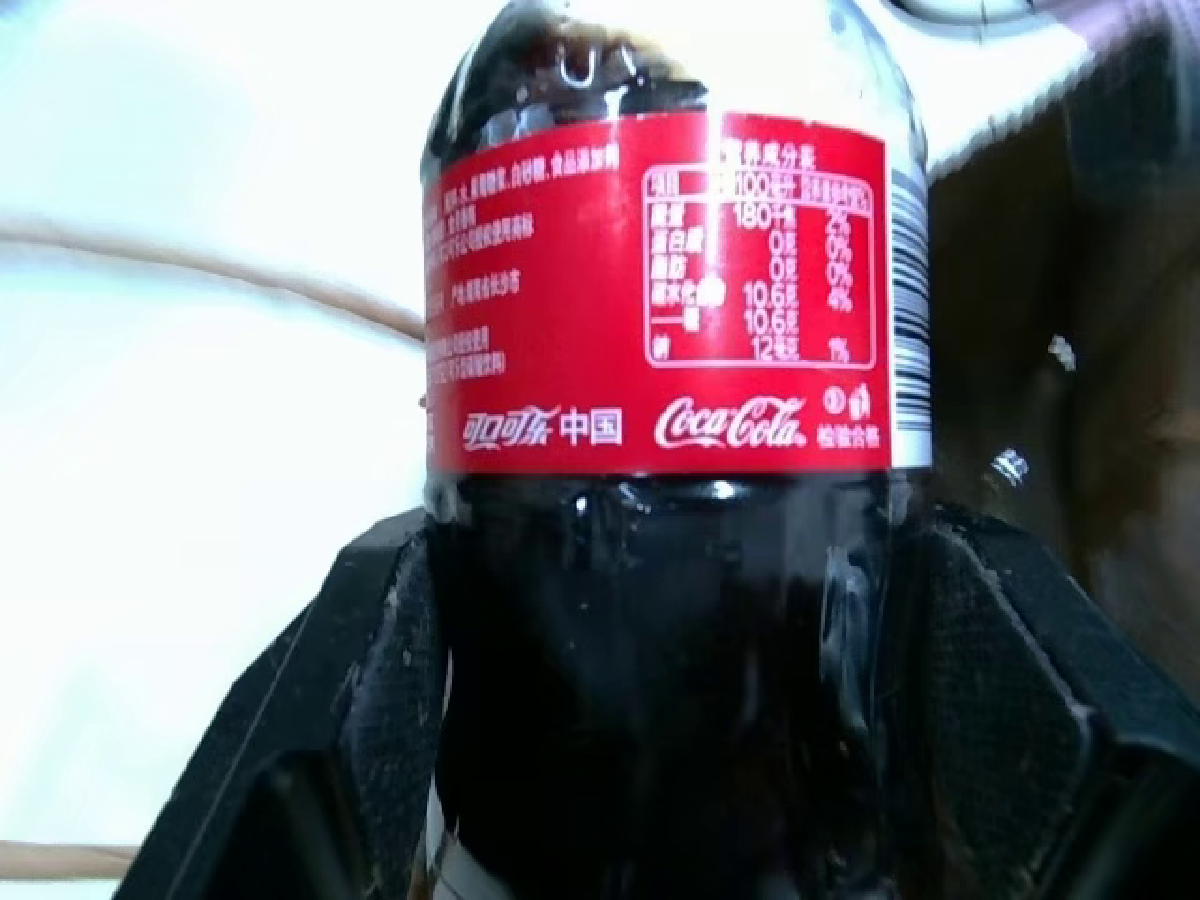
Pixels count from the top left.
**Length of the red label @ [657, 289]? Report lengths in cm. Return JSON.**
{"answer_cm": 5.0}

